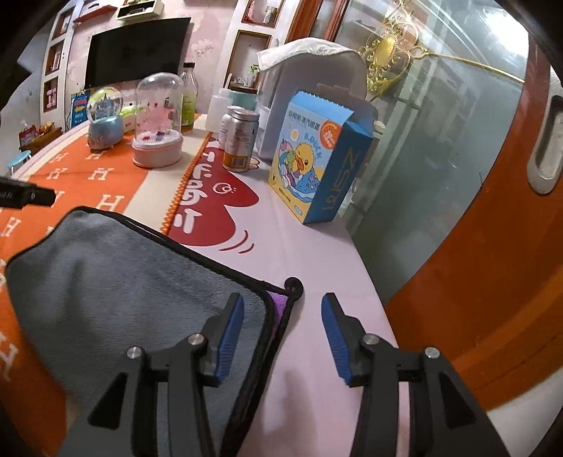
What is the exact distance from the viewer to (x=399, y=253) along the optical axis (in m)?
0.36

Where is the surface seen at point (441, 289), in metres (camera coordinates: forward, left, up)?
(0.186, -0.176, -0.053)

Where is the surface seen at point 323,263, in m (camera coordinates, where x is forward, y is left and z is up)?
(0.271, -0.053, -0.028)

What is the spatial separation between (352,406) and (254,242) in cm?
21.2

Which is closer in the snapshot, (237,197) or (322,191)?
(322,191)

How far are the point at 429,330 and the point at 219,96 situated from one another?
0.67 m

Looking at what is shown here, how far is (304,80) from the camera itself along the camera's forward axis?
0.32 metres

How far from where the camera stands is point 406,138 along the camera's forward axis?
402 millimetres

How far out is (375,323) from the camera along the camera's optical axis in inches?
8.63

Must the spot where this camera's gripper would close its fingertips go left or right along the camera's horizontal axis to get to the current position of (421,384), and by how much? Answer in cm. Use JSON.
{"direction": "right", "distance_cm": 5.0}

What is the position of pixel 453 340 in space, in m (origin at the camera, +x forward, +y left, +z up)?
(0.148, -0.172, -0.100)

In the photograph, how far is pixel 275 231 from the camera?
0.29 m

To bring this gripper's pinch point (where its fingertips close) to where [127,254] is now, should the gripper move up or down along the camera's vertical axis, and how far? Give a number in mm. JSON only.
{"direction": "up", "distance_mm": 23}

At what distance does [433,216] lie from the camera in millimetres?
299

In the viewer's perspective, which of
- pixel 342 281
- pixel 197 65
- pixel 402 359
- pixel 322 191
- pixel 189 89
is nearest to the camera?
pixel 402 359

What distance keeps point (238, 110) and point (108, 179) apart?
262mm

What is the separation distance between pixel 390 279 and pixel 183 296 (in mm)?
336

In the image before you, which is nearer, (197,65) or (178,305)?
(178,305)

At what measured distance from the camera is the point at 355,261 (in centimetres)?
29.0

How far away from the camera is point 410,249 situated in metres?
0.34

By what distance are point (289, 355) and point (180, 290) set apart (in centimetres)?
11.4

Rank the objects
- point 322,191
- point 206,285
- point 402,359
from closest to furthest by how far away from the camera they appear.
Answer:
point 402,359
point 206,285
point 322,191

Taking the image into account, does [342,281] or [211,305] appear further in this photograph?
[342,281]

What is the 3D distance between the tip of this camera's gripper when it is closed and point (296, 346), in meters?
0.08

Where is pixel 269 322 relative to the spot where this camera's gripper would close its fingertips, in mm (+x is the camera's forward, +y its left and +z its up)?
(48, 12, -33)

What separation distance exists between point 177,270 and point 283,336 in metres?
0.12

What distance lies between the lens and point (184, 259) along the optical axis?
0.671 ft
